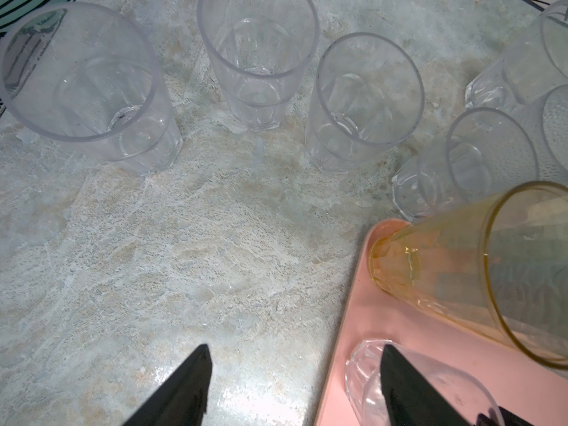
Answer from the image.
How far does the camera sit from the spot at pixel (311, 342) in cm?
That's 22.4 centimetres.
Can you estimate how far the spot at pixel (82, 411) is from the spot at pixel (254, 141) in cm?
roughly 26.0 centimetres
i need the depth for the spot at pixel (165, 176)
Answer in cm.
23.4 centimetres.
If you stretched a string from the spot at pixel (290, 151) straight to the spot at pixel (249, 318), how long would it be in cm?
Just about 16.0 centimetres.
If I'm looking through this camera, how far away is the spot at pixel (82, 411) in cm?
Around 19.8 centimetres.
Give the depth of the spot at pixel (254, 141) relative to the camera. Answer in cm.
It's roughly 24.9 centimetres from the lens.
